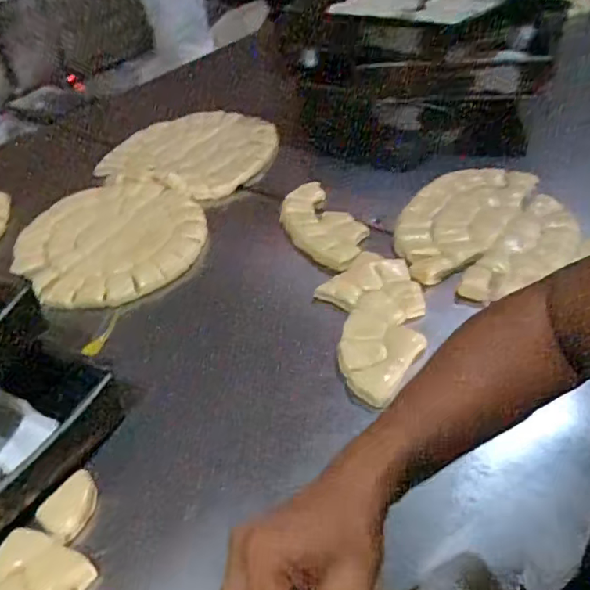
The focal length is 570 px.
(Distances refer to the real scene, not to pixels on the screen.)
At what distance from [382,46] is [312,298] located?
0.38 metres

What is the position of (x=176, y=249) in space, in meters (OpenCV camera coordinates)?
(-0.175, -0.068, 0.835)

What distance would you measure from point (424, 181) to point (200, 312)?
53.3cm

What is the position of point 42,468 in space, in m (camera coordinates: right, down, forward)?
(-0.247, 0.169, 0.553)

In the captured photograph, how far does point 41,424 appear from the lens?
1.966 feet

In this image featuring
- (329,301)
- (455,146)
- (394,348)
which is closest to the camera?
(394,348)

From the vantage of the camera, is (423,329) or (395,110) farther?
(395,110)

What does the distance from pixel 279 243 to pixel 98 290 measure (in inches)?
10.27

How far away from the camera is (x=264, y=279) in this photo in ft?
2.53

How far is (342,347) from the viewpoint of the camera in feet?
2.18

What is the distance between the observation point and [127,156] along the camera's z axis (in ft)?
3.54

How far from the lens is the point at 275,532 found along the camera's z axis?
0.967ft

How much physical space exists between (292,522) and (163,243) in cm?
61.2

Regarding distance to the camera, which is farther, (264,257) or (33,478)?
(264,257)

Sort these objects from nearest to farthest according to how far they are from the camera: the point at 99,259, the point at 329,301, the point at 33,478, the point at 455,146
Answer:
the point at 33,478, the point at 329,301, the point at 99,259, the point at 455,146

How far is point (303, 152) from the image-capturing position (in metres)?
0.94

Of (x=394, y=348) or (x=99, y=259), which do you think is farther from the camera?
(x=99, y=259)

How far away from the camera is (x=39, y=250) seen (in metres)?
0.83

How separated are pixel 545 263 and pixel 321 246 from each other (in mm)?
305

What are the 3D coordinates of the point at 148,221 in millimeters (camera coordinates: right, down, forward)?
(-235, -118, 906)

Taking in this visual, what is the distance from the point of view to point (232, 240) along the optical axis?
2.825ft

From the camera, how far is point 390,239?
83.5 centimetres
